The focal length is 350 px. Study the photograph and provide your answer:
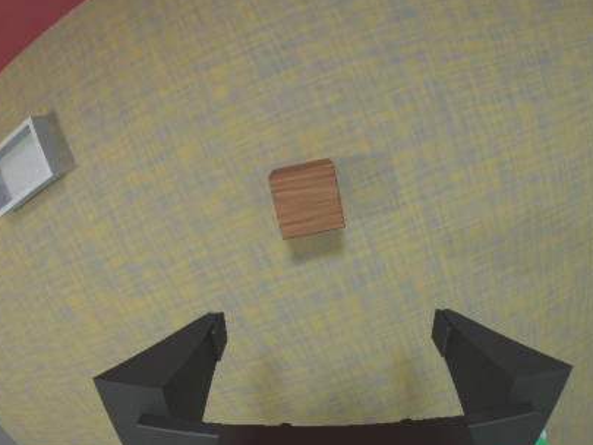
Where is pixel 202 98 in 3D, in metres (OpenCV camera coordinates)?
(-0.075, -0.098, 0.262)

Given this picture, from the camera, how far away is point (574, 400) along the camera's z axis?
0.359m

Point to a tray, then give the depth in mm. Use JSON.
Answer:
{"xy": [21, 166], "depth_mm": 273}

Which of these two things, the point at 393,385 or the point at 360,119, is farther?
the point at 393,385

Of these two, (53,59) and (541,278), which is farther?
(541,278)

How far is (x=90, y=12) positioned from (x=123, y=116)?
0.354ft

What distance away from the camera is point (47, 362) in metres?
0.343

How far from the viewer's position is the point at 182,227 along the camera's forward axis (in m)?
0.291

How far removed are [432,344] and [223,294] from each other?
0.212 m

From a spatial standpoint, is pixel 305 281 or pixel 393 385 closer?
pixel 305 281

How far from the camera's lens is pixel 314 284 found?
304mm

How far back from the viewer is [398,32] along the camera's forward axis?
244 millimetres

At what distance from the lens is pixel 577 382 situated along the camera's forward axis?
0.349 m

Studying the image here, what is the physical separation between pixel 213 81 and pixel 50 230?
219 millimetres

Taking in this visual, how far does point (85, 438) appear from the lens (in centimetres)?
38.3

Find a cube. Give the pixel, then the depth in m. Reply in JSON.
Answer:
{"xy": [306, 198], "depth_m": 0.237}

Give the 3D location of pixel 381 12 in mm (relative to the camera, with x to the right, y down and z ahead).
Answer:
(66, -167, 240)

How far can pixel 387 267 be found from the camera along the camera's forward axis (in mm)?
299

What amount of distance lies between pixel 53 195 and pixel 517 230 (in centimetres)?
44.5
